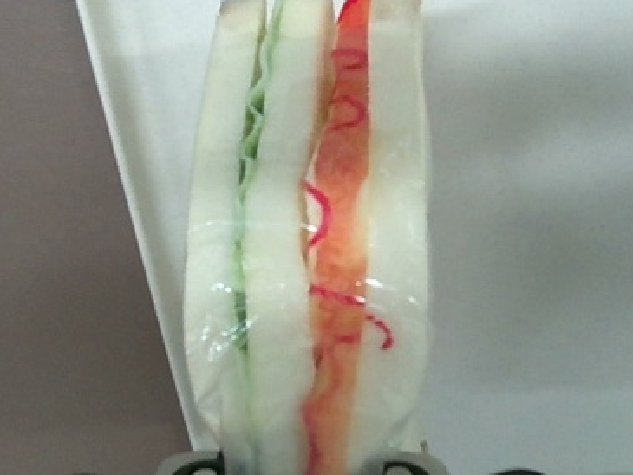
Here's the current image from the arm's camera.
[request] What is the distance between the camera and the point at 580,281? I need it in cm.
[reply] About 24.7 cm from the camera.
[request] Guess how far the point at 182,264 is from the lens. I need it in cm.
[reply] Depth: 26.4 cm.
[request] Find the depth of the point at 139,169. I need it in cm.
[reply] 24.9 cm.
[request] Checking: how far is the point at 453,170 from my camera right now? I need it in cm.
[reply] Approximately 23.8 cm.
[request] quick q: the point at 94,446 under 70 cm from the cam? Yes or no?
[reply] Yes
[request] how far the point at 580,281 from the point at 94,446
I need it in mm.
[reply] I get 216 mm.
